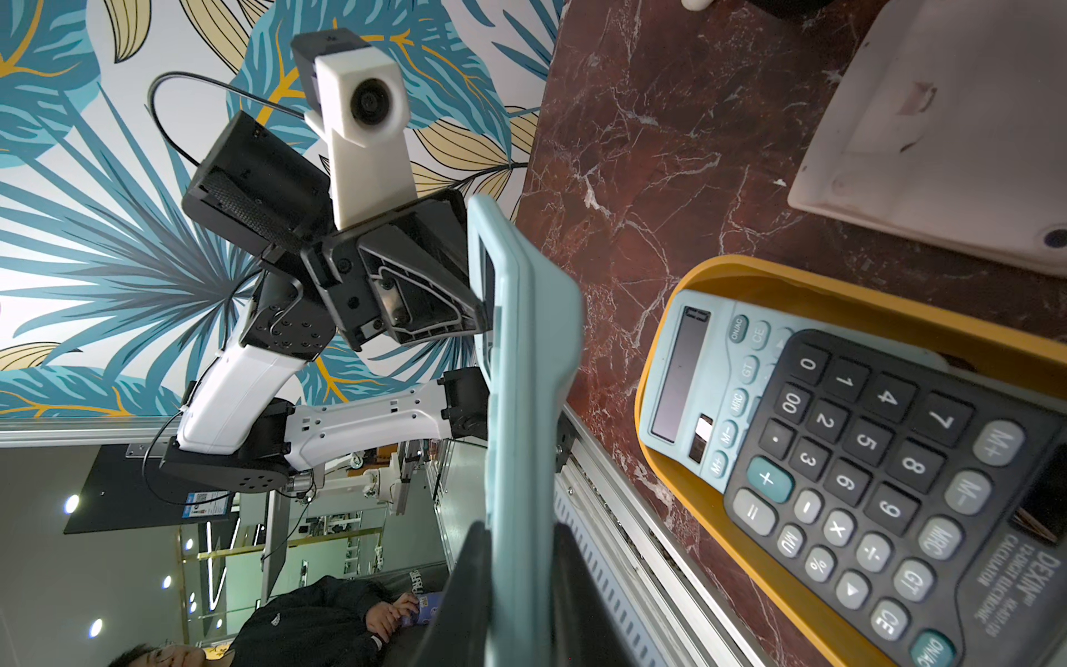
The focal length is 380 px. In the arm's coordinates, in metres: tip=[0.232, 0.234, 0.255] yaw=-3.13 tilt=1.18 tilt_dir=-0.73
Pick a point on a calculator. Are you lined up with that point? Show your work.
Calculator: at (898, 484)
Going straight down, the gripper lands at: (853, 484)
Error right in the picture ≈ 0.016 m
Error up in the picture ≈ 0.002 m
Picture right, in the arm's axes = (cos(yaw), sin(yaw)) = (cos(-3.13), sin(-3.13)) = (-1.000, -0.012)
Picture up, in the arm's axes = (-sin(yaw), cos(yaw)) = (0.012, -1.000)
Move = error right * picture right + error up * picture up = 0.016 * (-1.000, -0.012) + 0.002 * (0.012, -1.000) = (-0.016, -0.002) m
Goal = tip + move = (0.232, 0.234) + (-0.016, -0.002) = (0.216, 0.232) m
Length of the move = sqrt((-0.016)^2 + (-0.002)^2) = 0.016 m
Lined up (within 0.02 m)? 0.016 < 0.02, so yes
